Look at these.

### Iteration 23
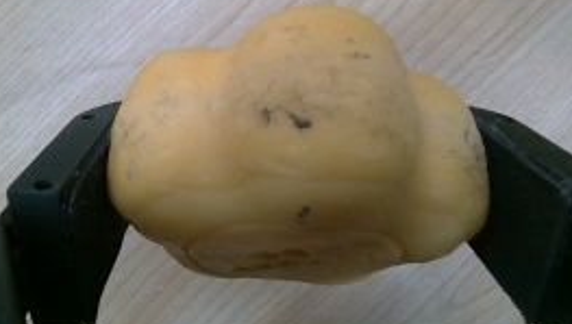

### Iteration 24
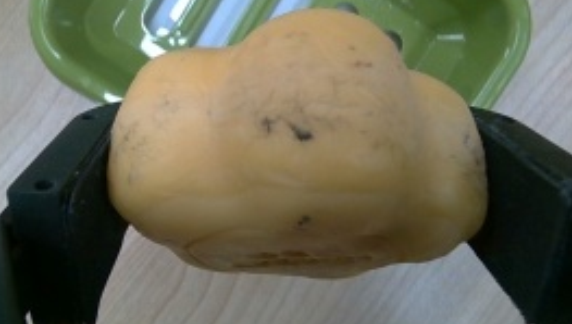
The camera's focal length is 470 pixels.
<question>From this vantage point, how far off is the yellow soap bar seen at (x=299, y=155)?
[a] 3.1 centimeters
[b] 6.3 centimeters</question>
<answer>[b]</answer>
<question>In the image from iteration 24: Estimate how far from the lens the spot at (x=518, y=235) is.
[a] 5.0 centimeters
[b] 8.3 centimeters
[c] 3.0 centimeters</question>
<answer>[b]</answer>
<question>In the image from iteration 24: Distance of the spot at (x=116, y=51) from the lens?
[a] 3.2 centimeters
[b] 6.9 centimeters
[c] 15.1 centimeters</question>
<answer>[c]</answer>
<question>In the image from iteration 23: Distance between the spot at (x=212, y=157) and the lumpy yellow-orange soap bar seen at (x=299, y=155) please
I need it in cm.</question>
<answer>1.4 centimeters</answer>
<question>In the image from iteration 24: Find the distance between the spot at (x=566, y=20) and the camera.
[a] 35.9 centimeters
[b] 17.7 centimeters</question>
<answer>[b]</answer>
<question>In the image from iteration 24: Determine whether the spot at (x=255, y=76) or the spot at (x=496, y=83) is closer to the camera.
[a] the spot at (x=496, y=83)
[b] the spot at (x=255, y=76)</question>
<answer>[b]</answer>
